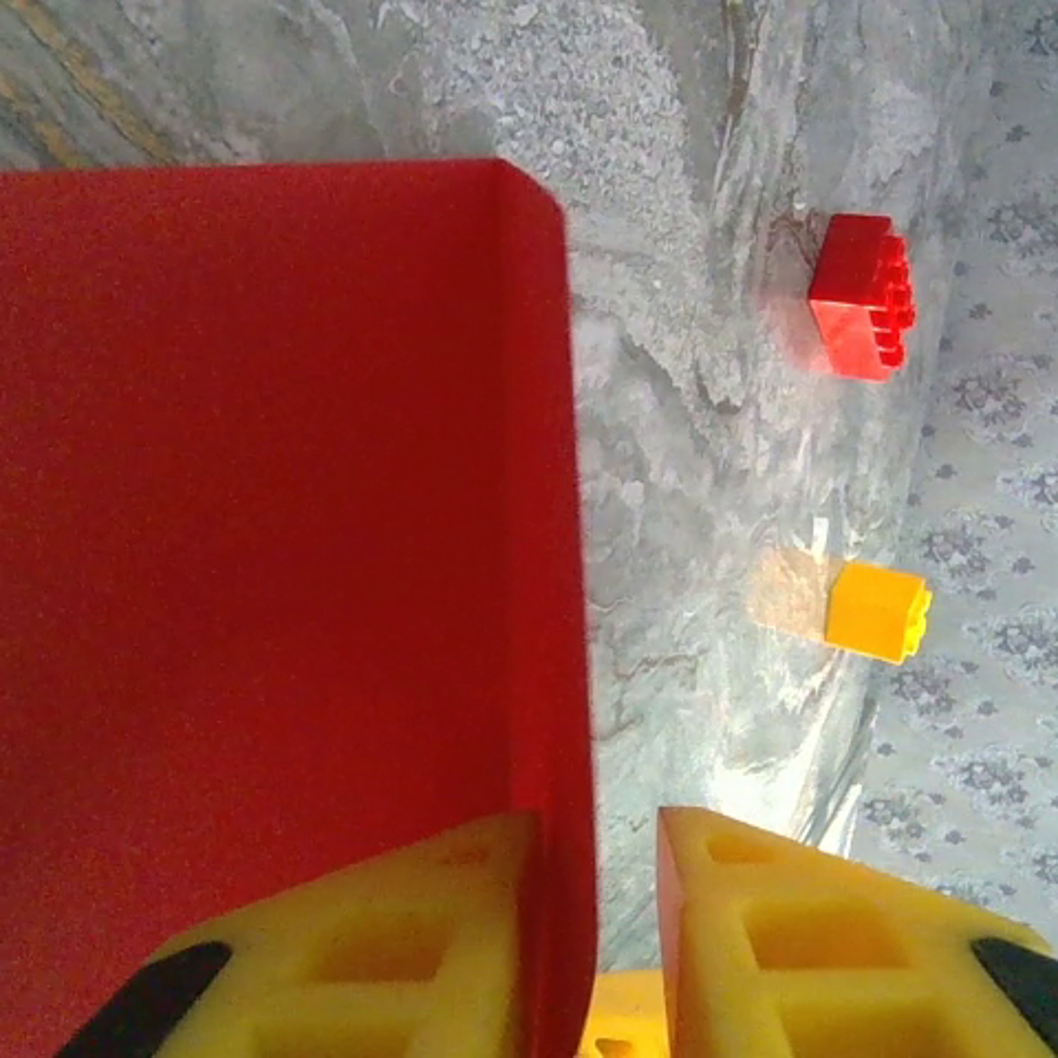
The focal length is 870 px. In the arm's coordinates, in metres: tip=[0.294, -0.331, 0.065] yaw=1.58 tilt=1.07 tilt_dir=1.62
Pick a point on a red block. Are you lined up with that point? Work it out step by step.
Red block: pixel (860, 294)
Where the gripper would land if it went straight down: (297, 734)
Offset right in the image ≈ 0.226 m
Offset up in the image ≈ 0.027 m
Image right, in the arm's axes = (cos(yaw), sin(yaw)) = (cos(1.58), sin(1.58)) = (-0.009, 1.000)
Image up, in the arm's axes = (-sin(yaw), cos(yaw)) = (-1.000, -0.009)
Move = offset right × image right + offset up × image up = 0.226 × (-0.009, 1.000) + 0.027 × (-1.000, -0.009) = (-0.029, 0.226) m
Goal = tip + move = (0.294, -0.331) + (-0.029, 0.226) = (0.265, -0.105) m
Length of the move = √((-0.029)² + 0.226²) = 0.228 m
Lined up (within 0.02 m)? 0.228 ≥ 0.02, so no
